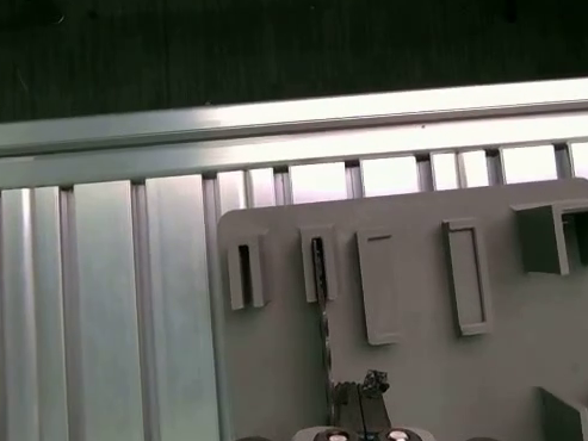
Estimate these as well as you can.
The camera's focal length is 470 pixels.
Along the viewing direction, how far away is the grey tray @ (421, 380)? (Unit: centimetres) Leave out the unit.
25
Report the depth value at the spot at pixel (24, 69). (Unit: centimetres) Leave out the unit.
111
Checking: how far is the spot at pixel (106, 24) from my camera right now? (Unit: centimetres) Leave out the unit.
110
I'd like to know which is nearer the camera: the spot at pixel (131, 110) or the slotted post @ (316, 268).
slotted post @ (316, 268)
From where this photo was taken, how far away is the spot at pixel (90, 14)? (Unit: centimetres) Leave out the unit.
110
